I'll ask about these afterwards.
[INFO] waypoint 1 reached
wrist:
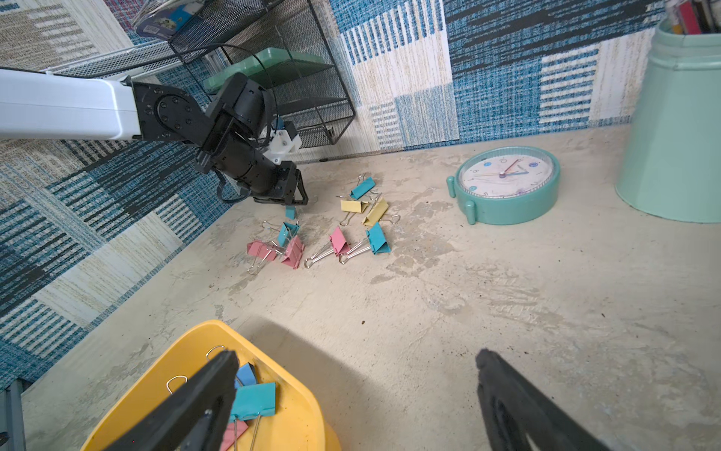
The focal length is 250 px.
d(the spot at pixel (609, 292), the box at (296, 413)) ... 32 centimeters
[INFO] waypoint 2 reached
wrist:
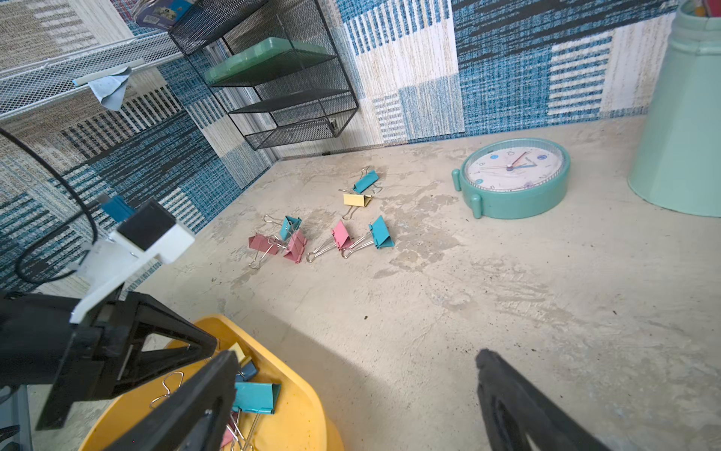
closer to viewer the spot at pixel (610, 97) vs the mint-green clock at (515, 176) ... the mint-green clock at (515, 176)
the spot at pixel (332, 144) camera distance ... 74 centimeters
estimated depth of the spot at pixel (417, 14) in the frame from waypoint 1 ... 46 centimeters
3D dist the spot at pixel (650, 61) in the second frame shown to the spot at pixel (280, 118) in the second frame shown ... 78 centimeters
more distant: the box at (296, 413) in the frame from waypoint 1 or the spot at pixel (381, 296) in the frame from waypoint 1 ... the spot at pixel (381, 296) in the frame from waypoint 1
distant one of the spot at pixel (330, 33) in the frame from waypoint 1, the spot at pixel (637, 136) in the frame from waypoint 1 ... the spot at pixel (330, 33) in the frame from waypoint 1
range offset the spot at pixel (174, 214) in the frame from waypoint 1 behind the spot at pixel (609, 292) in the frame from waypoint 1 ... 46 centimeters
